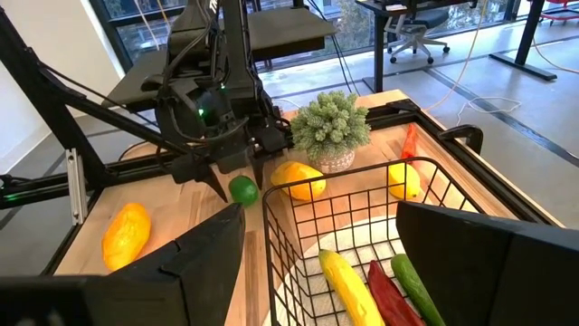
[request] Assuming camera axes x right, y down, z forward, what's the position vector of the banana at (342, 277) with respect to the gripper fingertips, in millimeters?
[reply] (46, 119, 240)
[request] Assuming the axes x right, y down, z forward, what is the location of the cucumber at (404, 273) in millimeters relative to the camera?
[reply] (134, 134, 354)
